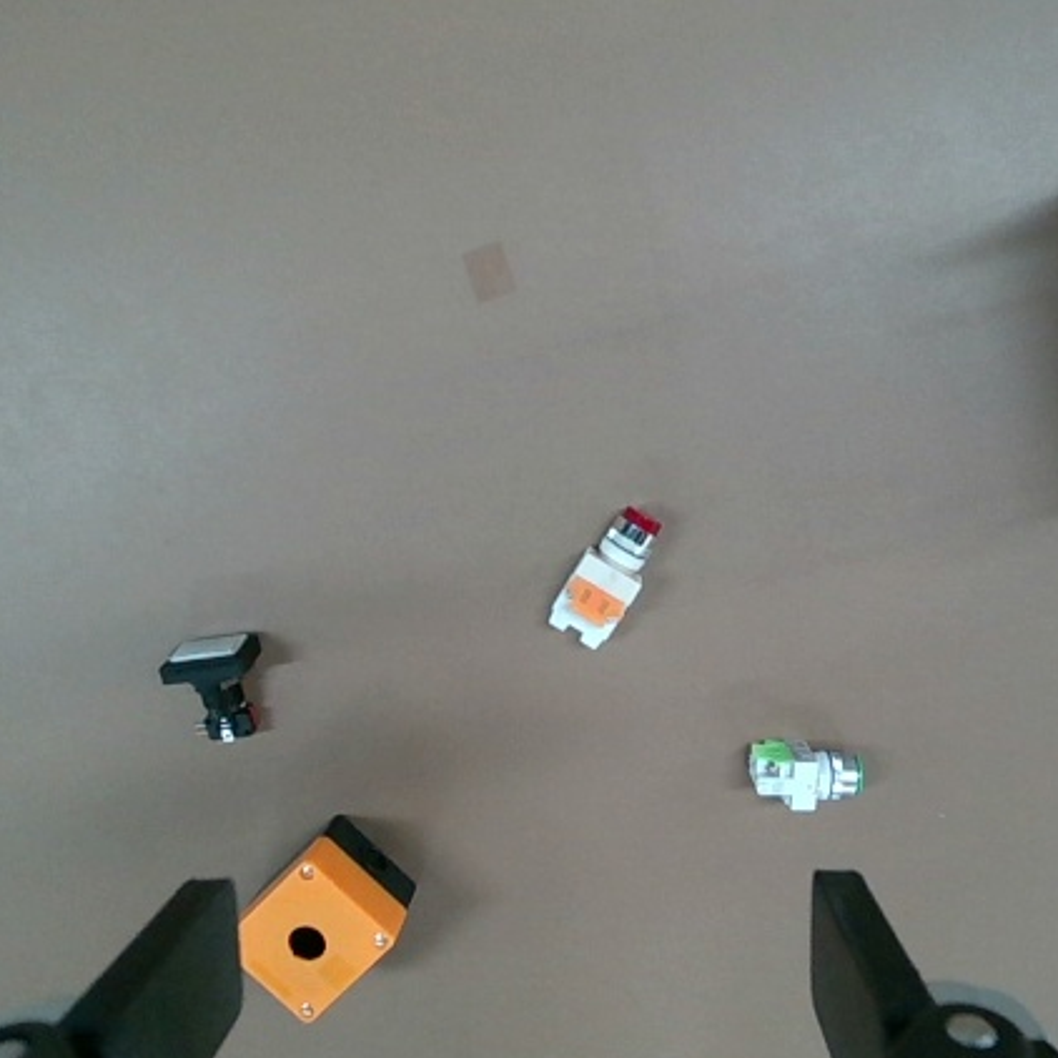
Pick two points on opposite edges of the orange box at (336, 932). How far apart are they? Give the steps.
Real size ≈ 7.6 cm
Opposite edges: (278, 876), (371, 967)
Apparent size = √((371 - 278)² + (967 - 876)²) = 130 px
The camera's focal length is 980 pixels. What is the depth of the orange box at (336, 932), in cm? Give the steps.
Distance = focal length × real size / apparent size = 980 × 7.6 / 130 = 57.3 cm
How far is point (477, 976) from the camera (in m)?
0.630
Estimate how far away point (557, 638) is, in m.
0.594
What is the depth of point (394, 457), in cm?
58.0
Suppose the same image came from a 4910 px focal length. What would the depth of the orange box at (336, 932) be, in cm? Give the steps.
Distance = focal length × real size / apparent size = 4910 × 7.6 / 130 = 287.0 cm
